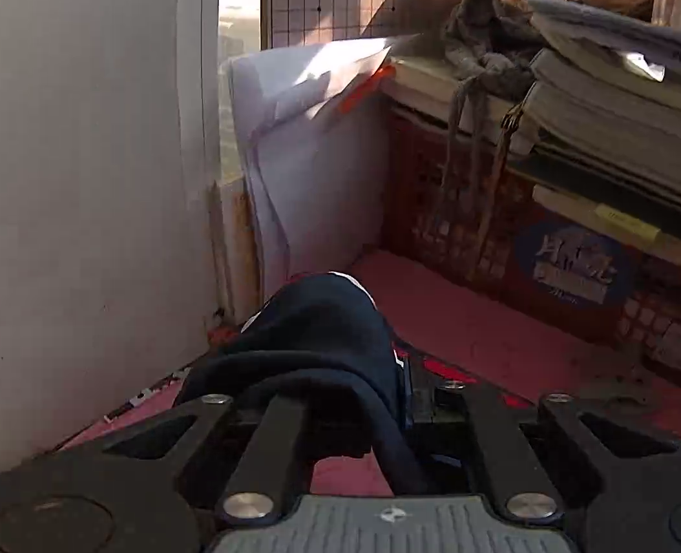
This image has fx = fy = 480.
Pick the farther one: the point at (550, 199) or the point at (69, 269). point at (550, 199)
Which is closer: the point at (92, 331), the point at (50, 90)? point at (50, 90)
the point at (422, 158) further from lens than the point at (265, 488)
Return a boolean. True
What is the direct line distance between the point at (550, 199) and the point at (265, 488), in inches? Leave out the unit. 10.4
how far apart the point at (50, 90) and the point at (533, 291)
Give it in inches. Leave out the unit. 14.8
How far is the point at (533, 291) from me, looking through this camera, in inches? Leave out the unit. 15.3
